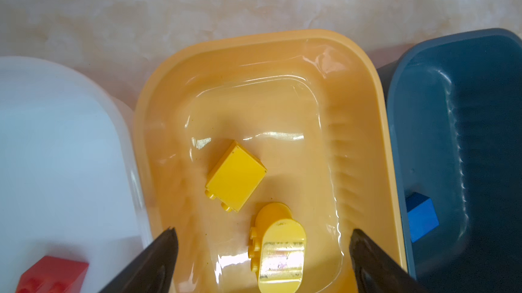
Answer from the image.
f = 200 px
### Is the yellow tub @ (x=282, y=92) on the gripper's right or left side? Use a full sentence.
To bring the tool in line with the yellow tub @ (x=282, y=92), nudge it right.

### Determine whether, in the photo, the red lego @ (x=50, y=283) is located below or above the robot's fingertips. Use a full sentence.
In the photo, the red lego @ (x=50, y=283) is below the robot's fingertips.

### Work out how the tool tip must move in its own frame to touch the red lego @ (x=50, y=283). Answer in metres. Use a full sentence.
In the gripper's own frame, the offset from the fingertips to the red lego @ (x=50, y=283) is 0.148 m left, 0.070 m down and 0.020 m forward.

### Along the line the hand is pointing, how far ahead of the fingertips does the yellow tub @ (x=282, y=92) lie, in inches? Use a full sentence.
Measured along the approach axis, the fingertips are short of the yellow tub @ (x=282, y=92) by 4.9 in.

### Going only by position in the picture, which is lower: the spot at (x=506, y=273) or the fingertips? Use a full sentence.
The spot at (x=506, y=273) is lower in the picture.

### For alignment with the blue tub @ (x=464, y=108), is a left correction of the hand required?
No

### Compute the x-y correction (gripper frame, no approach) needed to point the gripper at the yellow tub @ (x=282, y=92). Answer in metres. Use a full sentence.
The in-plane displacement from the gripper axis to the yellow tub @ (x=282, y=92) amounts to 0.020 m right and 0.026 m up.

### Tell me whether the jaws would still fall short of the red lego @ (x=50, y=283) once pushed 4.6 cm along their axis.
No

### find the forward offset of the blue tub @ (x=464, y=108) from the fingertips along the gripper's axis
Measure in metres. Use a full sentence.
In the pointing direction, the distance still to close between the jaws and the blue tub @ (x=464, y=108) is 0.150 m.

